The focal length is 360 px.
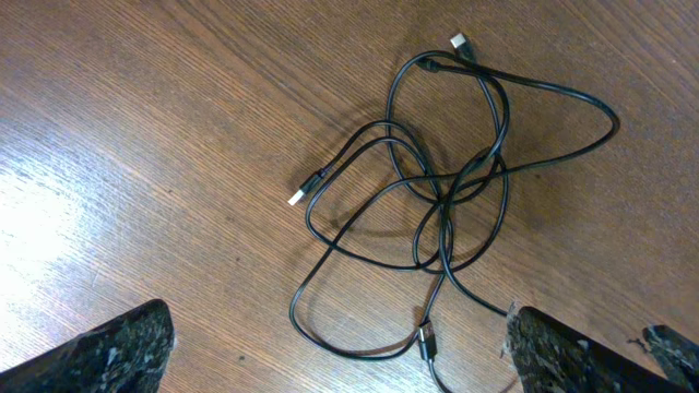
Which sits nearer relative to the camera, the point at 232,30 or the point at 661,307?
the point at 232,30

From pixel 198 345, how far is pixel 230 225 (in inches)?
3.90

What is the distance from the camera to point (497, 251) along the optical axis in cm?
27.1

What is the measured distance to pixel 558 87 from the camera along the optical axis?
0.227 metres

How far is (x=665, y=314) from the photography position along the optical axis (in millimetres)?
287

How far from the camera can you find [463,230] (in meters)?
0.267

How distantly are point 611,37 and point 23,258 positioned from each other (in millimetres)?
449

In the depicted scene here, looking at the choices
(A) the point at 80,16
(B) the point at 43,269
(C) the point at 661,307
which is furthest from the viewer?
(C) the point at 661,307

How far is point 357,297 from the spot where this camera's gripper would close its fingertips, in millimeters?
181

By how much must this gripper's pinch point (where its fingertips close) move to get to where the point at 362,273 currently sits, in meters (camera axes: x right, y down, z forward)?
(0.010, 0.024, 0.173)

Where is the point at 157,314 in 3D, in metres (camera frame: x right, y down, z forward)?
(-0.047, 0.029, 0.086)

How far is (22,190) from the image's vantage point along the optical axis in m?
0.245

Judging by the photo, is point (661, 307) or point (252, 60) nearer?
point (252, 60)

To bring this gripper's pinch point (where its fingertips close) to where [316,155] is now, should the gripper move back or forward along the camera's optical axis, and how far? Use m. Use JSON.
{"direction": "forward", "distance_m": 0.157}

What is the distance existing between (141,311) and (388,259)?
0.664 ft

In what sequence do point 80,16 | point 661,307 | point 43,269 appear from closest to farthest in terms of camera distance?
point 80,16 < point 43,269 < point 661,307

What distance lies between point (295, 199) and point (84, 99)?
15.7cm

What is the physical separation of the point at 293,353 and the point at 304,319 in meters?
0.030

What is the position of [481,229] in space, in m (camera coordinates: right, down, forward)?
(0.099, 0.024, 0.267)

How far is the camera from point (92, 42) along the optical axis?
9.14 inches

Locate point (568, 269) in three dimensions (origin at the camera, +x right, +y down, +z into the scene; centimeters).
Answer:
(17.2, 5.6, 27.6)

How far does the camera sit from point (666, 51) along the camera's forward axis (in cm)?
25.3

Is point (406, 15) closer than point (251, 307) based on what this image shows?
Yes

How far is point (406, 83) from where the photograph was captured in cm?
24.7

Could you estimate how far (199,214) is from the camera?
25.5 centimetres

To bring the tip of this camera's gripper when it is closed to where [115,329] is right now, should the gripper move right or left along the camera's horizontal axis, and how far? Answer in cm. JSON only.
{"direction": "left", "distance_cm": 4.8}

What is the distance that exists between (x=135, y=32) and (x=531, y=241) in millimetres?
318
